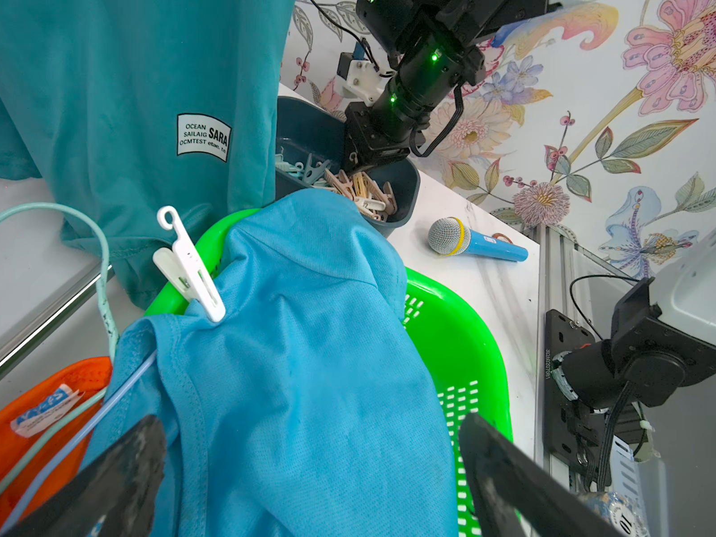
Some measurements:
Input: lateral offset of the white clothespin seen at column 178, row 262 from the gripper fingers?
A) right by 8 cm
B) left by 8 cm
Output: B)
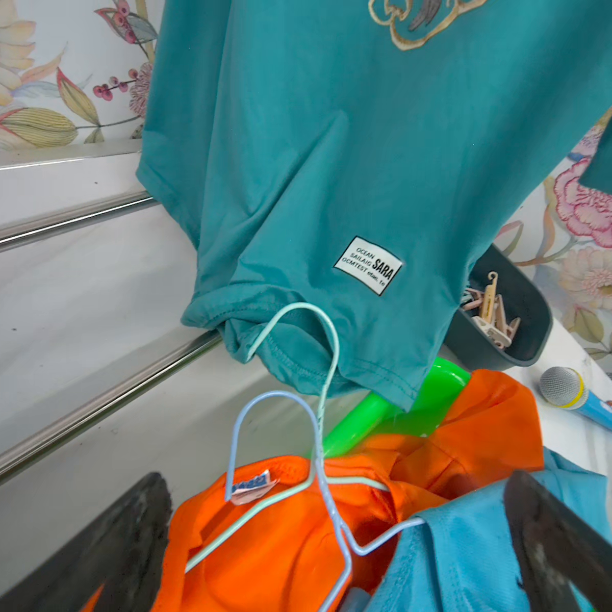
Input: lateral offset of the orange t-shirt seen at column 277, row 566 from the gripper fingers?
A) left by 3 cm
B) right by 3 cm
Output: A)
